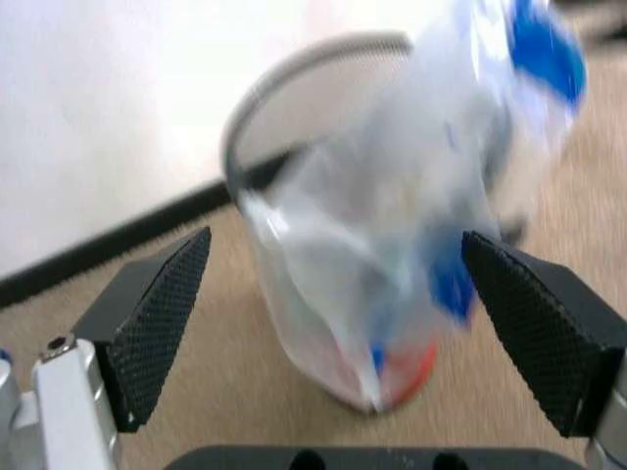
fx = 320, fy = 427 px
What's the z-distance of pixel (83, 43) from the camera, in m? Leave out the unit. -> 0.44
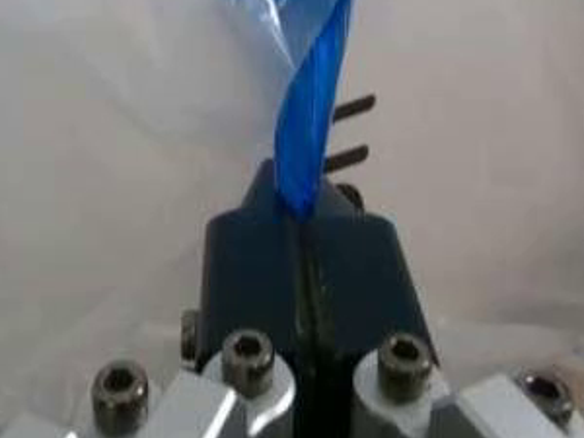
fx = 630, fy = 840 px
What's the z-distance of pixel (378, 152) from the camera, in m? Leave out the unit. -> 0.49
